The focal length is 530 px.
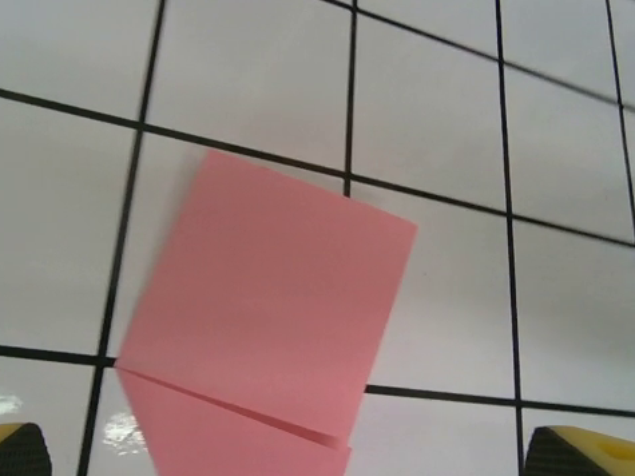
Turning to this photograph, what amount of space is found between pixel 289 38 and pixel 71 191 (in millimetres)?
134

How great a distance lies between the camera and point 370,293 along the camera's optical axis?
0.25 m

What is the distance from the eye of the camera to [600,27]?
38.3cm

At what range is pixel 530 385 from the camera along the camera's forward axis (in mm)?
272

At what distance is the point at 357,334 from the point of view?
0.24 m

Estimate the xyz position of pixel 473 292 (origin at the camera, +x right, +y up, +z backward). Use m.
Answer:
(0.079, -0.028, -0.274)

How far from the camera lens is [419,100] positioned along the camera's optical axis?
0.966 feet

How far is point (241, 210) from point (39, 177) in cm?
8.3

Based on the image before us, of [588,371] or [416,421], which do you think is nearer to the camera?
[416,421]

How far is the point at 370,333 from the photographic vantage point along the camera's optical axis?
0.793 ft

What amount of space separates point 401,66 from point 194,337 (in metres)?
0.19

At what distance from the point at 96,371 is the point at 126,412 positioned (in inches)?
0.75

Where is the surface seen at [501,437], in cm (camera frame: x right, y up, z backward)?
(8.9, -9.6, -25.7)

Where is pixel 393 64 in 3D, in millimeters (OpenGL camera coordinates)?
(41, 94, -294)

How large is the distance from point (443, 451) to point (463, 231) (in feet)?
0.36

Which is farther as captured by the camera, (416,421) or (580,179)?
(580,179)

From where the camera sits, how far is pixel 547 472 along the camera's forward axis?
88 mm

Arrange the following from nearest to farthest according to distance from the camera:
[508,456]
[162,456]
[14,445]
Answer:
1. [14,445]
2. [162,456]
3. [508,456]

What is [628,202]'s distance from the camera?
0.34 m

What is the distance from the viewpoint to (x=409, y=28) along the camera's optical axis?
12.16 inches

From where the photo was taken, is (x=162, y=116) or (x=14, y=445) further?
(x=162, y=116)

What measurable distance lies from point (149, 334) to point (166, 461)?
0.158ft

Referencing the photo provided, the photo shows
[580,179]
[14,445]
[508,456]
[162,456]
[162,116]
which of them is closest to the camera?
[14,445]
